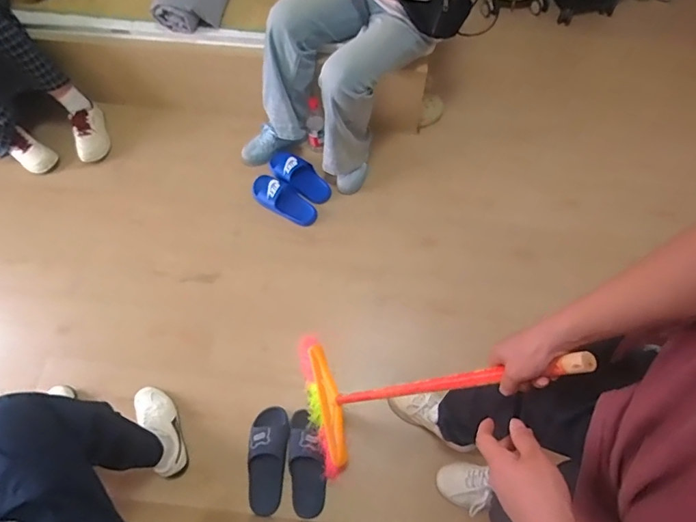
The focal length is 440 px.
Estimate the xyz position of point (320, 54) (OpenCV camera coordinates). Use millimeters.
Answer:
(-97, -743, 1598)

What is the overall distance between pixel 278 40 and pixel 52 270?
121.8 centimetres

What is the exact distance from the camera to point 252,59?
1.722 meters

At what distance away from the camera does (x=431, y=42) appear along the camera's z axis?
4.957ft

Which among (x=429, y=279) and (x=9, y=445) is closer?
(x=9, y=445)

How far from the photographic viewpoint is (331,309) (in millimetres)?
1570

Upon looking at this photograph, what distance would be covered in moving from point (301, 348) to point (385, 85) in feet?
3.476

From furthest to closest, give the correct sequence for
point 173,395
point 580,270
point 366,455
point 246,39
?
point 580,270, point 246,39, point 173,395, point 366,455

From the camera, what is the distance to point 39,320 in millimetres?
1621

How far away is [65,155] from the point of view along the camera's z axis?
192.6cm

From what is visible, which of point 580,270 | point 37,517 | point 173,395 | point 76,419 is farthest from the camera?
point 580,270

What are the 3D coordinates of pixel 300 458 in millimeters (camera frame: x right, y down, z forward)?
(-139, 576, 1297)

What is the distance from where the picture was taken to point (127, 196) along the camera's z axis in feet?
6.450

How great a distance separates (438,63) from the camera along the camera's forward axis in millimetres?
1717

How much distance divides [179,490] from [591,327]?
1.294 m

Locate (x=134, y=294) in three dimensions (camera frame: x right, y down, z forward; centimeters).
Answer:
(-78.3, 12.4, 163.0)

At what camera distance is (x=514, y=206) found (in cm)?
192.0

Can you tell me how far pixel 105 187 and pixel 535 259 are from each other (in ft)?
6.173

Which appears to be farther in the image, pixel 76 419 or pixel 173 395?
pixel 173 395

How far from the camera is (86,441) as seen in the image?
36.99 inches

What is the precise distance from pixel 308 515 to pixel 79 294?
113.7 cm

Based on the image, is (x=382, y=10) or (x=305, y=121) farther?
(x=305, y=121)

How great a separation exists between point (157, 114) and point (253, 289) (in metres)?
0.972
